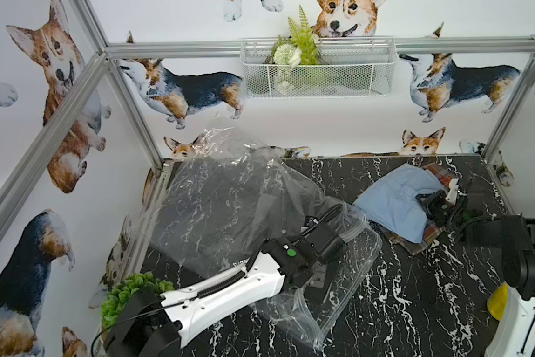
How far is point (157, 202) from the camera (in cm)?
114.7
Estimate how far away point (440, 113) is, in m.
1.153
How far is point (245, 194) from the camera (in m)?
1.143
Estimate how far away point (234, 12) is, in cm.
89.2
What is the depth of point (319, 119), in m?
1.150
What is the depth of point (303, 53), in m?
0.840
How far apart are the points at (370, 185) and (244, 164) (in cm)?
43.0
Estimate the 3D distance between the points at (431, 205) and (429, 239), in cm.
12.3
